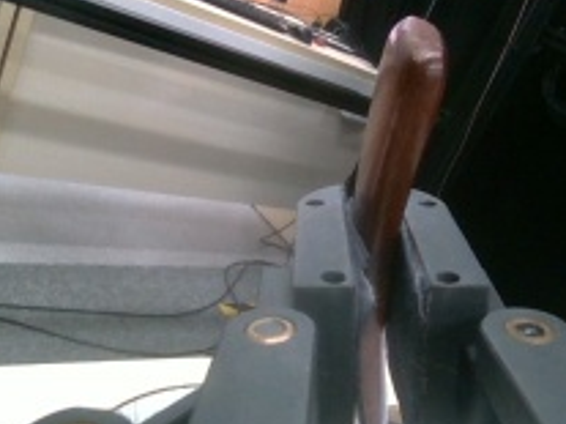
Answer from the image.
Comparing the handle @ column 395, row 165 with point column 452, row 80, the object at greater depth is point column 452, row 80.
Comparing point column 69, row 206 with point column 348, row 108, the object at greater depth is point column 69, row 206.
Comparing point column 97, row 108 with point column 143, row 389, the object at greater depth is point column 97, row 108.
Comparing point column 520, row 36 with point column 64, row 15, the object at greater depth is point column 520, row 36.
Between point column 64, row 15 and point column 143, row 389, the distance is 0.65 metres.
